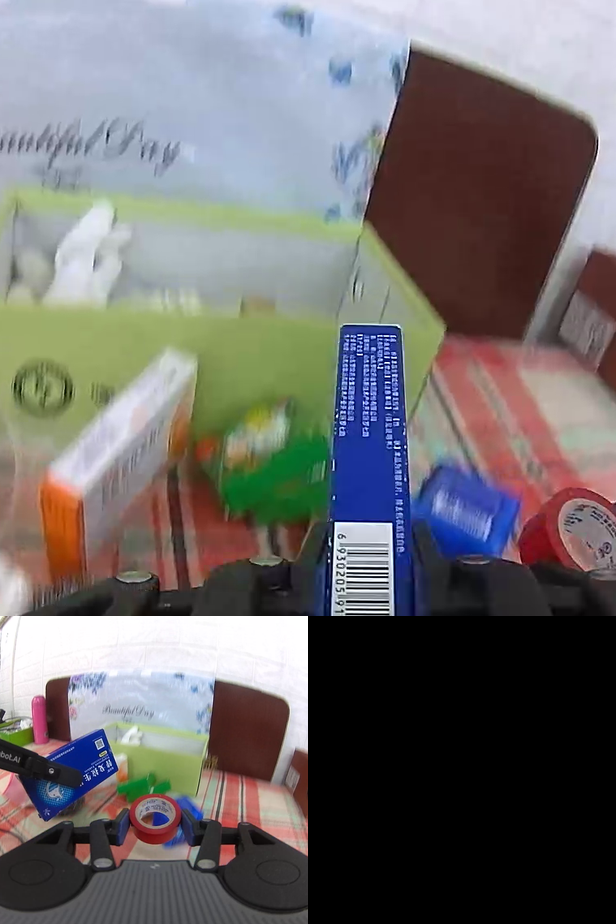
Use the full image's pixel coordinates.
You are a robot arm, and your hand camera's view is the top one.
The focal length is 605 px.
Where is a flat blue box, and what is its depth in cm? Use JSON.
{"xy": [369, 488], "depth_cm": 13.5}
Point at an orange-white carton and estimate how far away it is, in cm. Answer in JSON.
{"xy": [120, 463], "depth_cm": 24.3}
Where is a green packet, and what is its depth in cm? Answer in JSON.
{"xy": [274, 463], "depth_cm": 29.2}
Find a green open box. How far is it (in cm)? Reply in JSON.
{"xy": [185, 325], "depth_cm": 29.9}
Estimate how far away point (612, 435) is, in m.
0.499
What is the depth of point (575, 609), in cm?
9.2
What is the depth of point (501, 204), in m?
0.512
